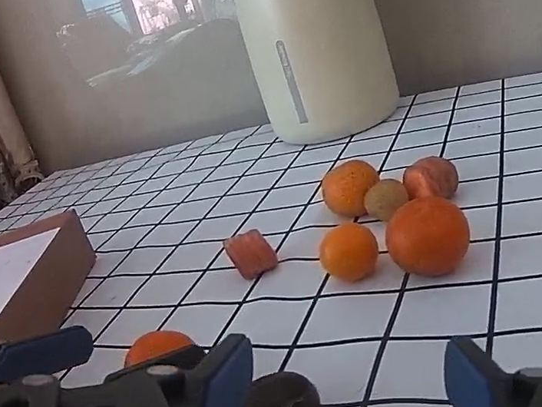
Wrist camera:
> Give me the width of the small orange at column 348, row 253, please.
roughly 31 mm
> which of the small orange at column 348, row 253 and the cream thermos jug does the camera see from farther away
the cream thermos jug
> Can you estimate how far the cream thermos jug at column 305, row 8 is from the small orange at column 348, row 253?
roughly 275 mm
